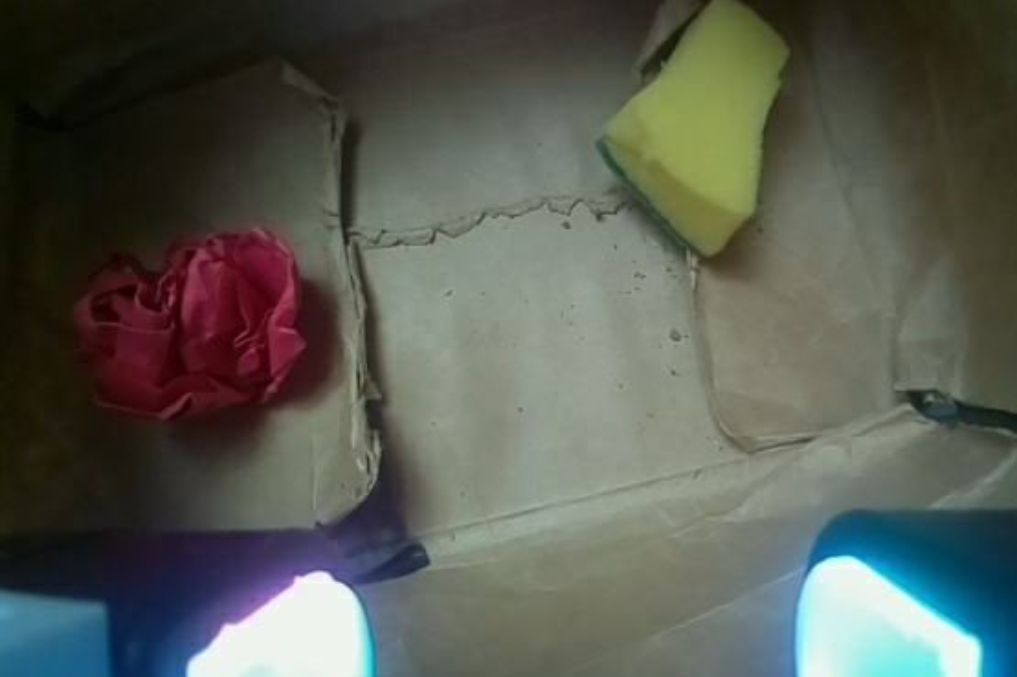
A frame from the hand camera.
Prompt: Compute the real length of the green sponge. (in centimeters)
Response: 6.1 cm

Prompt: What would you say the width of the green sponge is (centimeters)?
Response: 3.8 cm

